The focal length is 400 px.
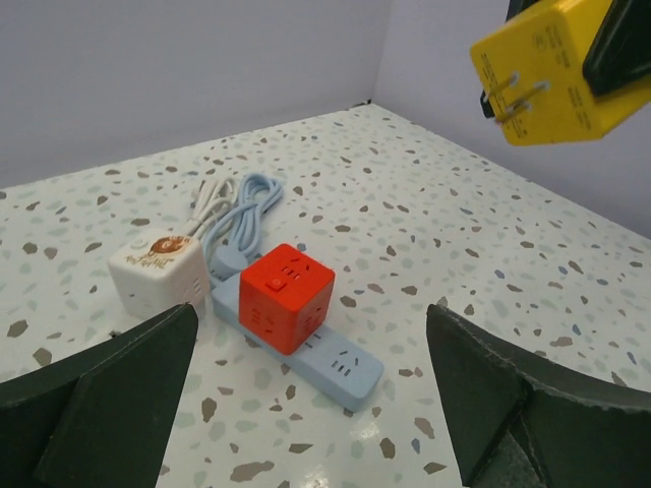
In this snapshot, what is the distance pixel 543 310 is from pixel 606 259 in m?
0.187

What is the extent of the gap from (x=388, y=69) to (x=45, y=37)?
664mm

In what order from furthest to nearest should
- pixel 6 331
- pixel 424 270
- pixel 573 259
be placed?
pixel 573 259, pixel 424 270, pixel 6 331

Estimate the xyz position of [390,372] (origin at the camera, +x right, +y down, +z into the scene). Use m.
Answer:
(0.054, 0.117, 0.369)

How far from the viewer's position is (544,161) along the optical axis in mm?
728

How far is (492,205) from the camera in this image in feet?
2.086

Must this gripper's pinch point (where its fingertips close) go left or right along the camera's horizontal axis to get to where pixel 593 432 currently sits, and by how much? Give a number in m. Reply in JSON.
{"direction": "right", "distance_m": 0.045}

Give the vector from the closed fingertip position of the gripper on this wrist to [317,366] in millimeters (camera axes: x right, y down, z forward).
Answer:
(-4, 75, 184)

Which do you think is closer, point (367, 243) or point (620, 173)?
point (367, 243)

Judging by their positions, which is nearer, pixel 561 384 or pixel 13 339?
pixel 561 384

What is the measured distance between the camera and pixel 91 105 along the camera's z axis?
0.542 metres

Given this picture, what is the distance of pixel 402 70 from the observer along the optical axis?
34.71 inches

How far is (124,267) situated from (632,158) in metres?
0.740

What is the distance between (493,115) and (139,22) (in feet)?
1.715

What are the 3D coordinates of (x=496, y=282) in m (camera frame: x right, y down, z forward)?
(0.205, 0.043, 0.491)

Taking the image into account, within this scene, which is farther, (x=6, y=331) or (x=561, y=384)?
(x=6, y=331)

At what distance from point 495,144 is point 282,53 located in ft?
1.466

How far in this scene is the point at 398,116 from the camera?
0.881 metres

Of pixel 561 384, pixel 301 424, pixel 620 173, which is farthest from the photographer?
pixel 620 173

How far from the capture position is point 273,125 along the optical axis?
2.602ft

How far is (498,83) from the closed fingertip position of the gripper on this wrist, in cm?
14.8

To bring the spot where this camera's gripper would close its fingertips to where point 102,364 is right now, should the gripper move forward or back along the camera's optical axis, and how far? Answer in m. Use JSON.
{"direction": "back", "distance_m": 0.060}

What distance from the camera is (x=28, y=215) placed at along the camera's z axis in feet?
1.512

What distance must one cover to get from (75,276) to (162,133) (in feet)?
1.045

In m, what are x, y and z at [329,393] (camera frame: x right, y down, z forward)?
(-0.003, 0.125, 0.336)

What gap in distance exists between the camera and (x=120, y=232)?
46.1 centimetres

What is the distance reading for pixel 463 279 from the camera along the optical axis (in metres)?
0.487
